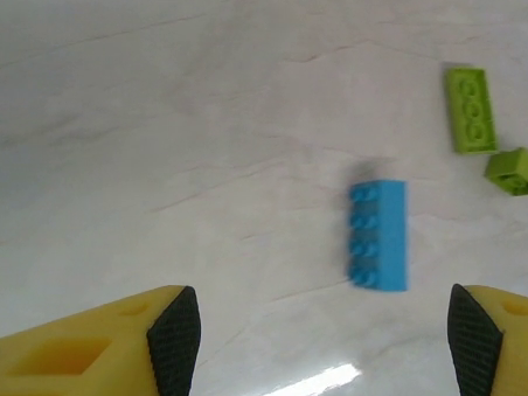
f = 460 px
### If tape were laid horizontally from the left edge of the picture, which would it reach using less tape, the blue lego at (377, 247) or the lime green brick at (515, 171)?
the blue lego

### In a mirrored, selfie-style preview of this shot, which way from the lime green brick at (515, 171) is the blue lego at (377, 247): right or left?
right

